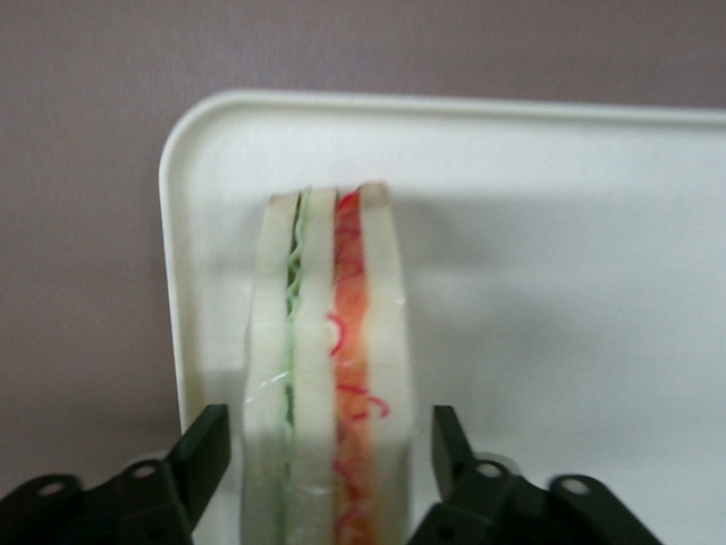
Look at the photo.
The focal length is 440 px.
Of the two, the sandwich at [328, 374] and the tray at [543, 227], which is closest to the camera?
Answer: It looks like the sandwich is nearer.
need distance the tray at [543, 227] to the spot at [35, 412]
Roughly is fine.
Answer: About 242 mm, straight-line.
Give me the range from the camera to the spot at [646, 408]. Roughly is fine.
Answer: 208 mm, roughly.
